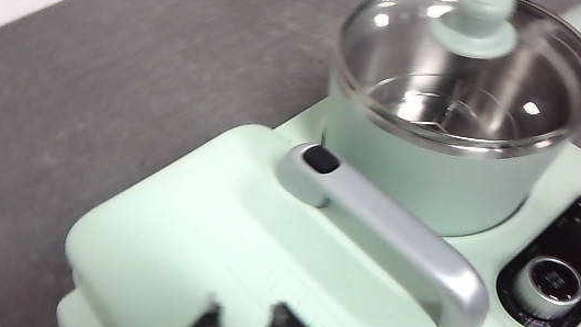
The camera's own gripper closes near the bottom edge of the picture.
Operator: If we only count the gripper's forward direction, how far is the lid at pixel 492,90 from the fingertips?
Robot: The lid at pixel 492,90: 273 mm.
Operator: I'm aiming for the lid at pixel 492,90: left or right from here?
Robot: Right!
